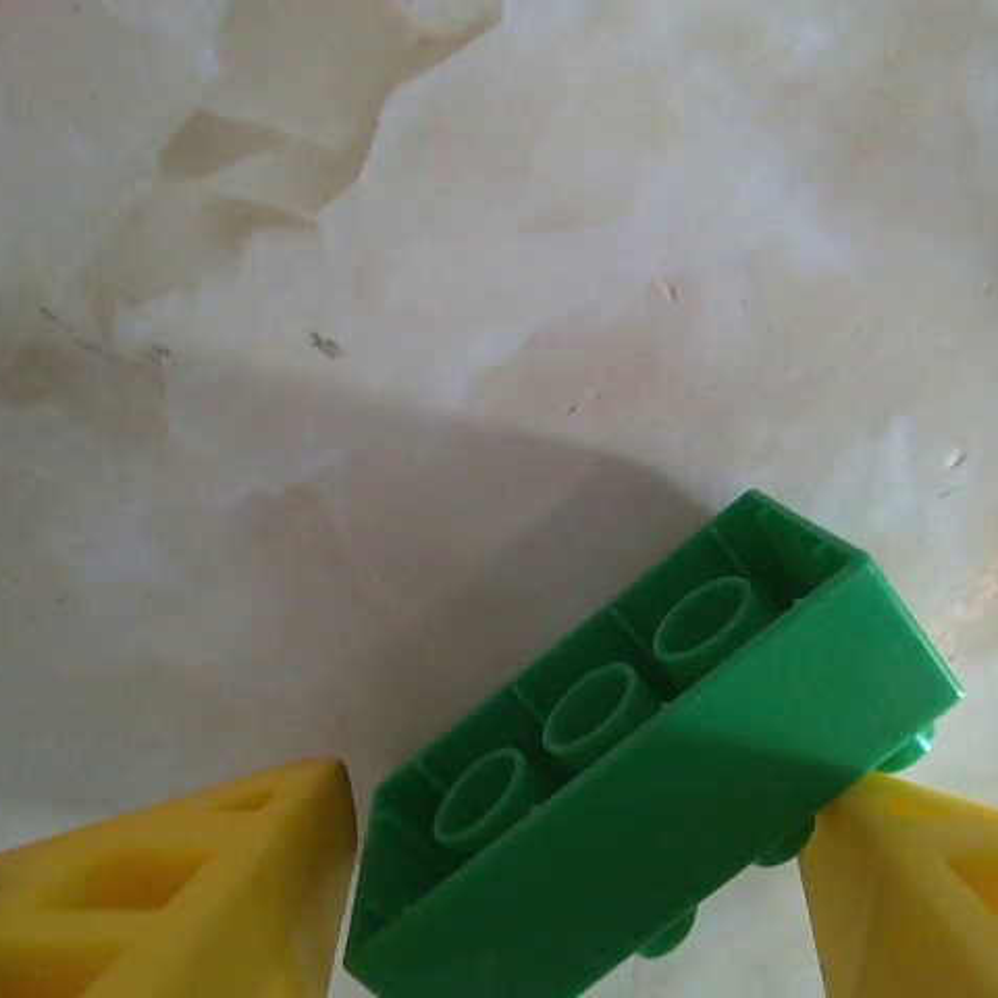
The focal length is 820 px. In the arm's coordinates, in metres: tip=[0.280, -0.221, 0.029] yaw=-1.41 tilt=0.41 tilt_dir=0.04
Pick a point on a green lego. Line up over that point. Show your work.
Green lego: pixel (647, 813)
Spot straight below the gripper: (577, 804)
Gap right in the picture ~ 0.006 m
Gap up in the picture ~ 0.006 m
Picture right, in the arm's axes = (cos(yaw), sin(yaw)) = (cos(-1.41), sin(-1.41)) = (0.160, -0.987)
Picture up, in the arm's axes = (-sin(yaw), cos(yaw)) = (0.987, 0.160)
Move = gap right * picture right + gap up * picture up = 0.006 * (0.160, -0.987) + 0.006 * (0.987, 0.160) = (0.007, -0.005) m
Target = tip + move = (0.280, -0.221) + (0.007, -0.005) = (0.287, -0.226) m
Length of the move = sqrt(0.007**2 + (-0.005)**2) = 0.009 m
Lined up before the move (within 0.02 m)? 0.009 < 0.02, so yes
